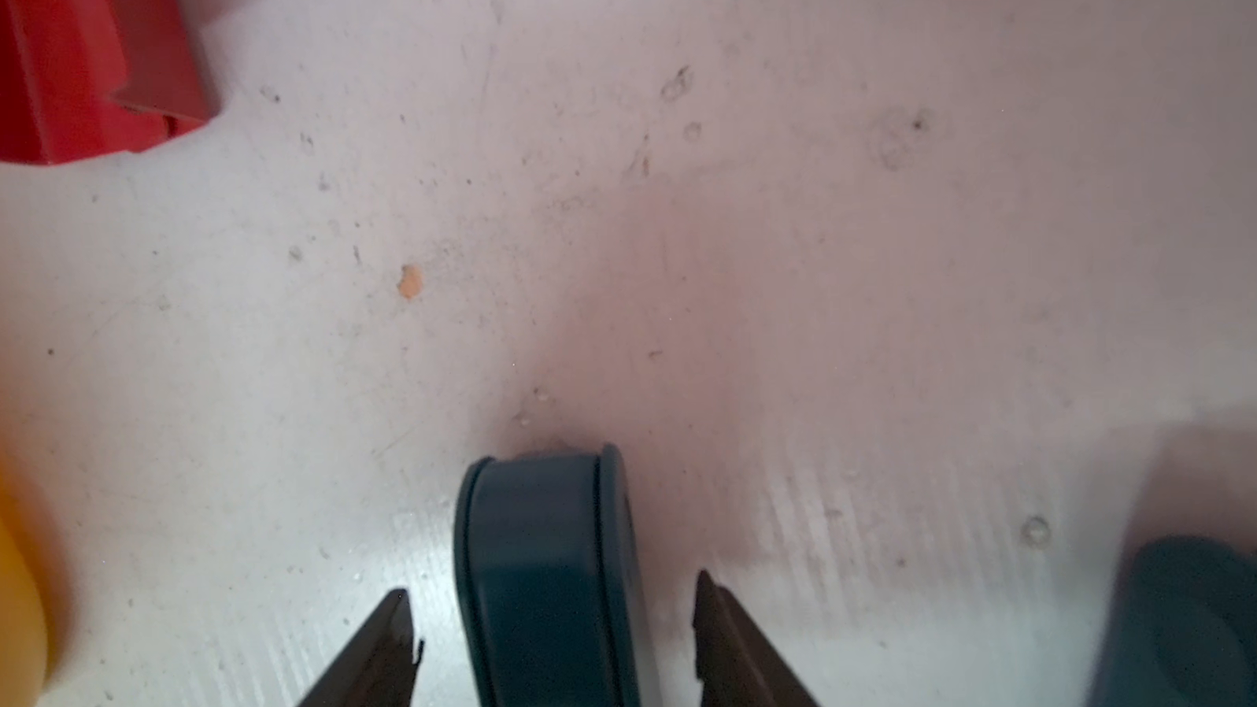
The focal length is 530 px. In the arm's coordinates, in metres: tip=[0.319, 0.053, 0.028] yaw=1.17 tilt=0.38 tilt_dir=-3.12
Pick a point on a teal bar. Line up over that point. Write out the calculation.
Teal bar: at (545, 540)
Where the gripper would land: (572, 618)
Gap right in the picture ≈ -0.003 m
Gap up in the picture ≈ 0.019 m
Picture right, in the arm's axes = (cos(yaw), sin(yaw)) = (cos(1.17), sin(1.17)) = (0.390, 0.921)
Picture up, in the arm's axes = (-sin(yaw), cos(yaw)) = (-0.921, 0.390)
Move = gap right × picture right + gap up × picture up = -0.003 × (0.390, 0.921) + 0.019 × (-0.921, 0.390) = (-0.019, 0.005) m
Target = tip + move = (0.319, 0.053) + (-0.019, 0.005) = (0.300, 0.058) m
Length of the move = √((-0.019)² + 0.005²) = 0.01965 m
Lined up before moving (within 0.02 m)? 0.01965 < 0.02, so yes
